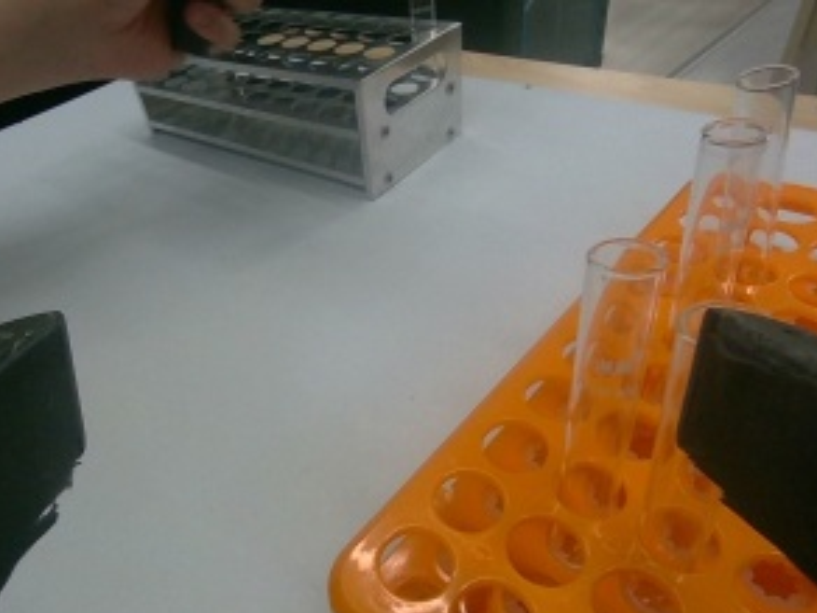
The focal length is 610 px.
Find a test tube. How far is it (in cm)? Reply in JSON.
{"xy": [625, 261], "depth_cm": 12.7}
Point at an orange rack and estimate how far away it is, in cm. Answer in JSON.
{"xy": [482, 580], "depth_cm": 14.5}
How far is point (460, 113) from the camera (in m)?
0.416
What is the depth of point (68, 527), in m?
0.233
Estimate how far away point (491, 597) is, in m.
0.145
